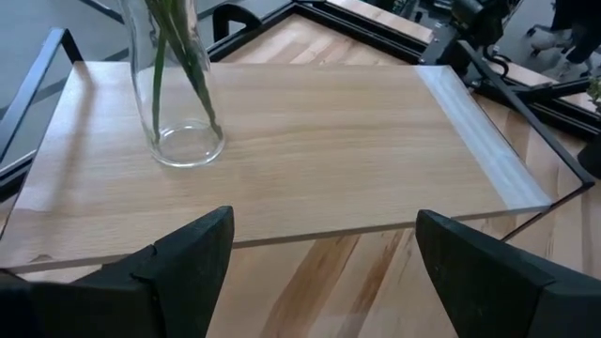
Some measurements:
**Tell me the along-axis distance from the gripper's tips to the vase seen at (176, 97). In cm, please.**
approximately 10.8 cm

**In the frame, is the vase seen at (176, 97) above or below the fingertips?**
above

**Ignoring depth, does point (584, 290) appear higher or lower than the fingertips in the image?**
lower

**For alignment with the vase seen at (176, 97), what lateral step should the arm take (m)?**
left 0.094 m

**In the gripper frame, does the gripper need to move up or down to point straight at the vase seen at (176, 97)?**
up

